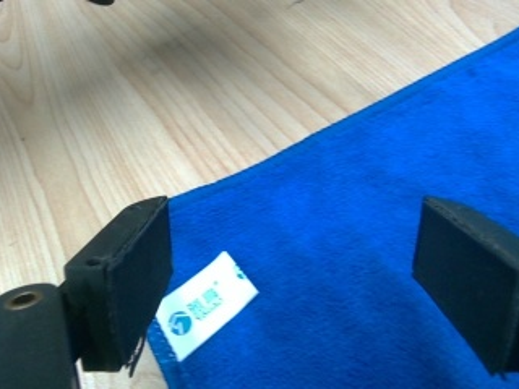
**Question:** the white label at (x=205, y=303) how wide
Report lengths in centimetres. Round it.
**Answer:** 2 cm

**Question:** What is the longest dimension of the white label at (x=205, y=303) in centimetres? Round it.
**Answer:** 3 cm

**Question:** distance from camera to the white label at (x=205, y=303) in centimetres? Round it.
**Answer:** 13 cm

